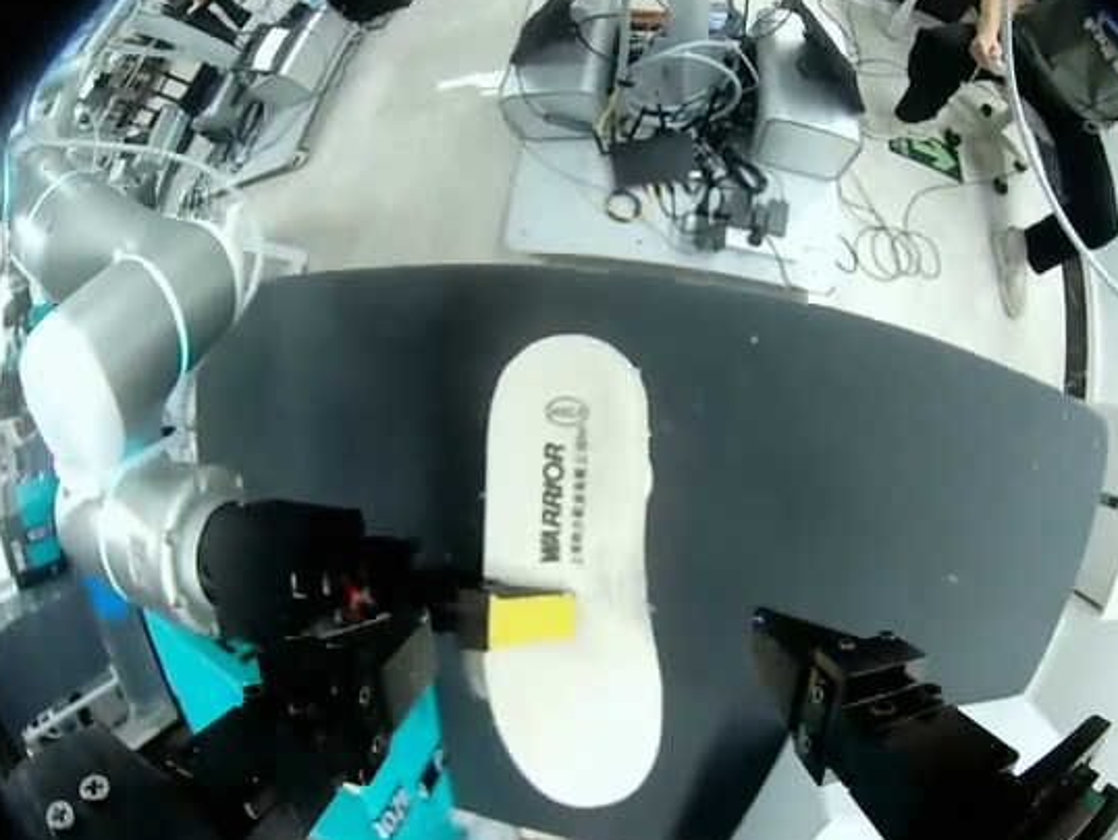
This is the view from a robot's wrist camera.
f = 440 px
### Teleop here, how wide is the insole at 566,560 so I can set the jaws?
I'd put it at 7.0 centimeters.

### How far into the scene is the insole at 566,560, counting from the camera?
It's roughly 18.4 centimeters from the lens.

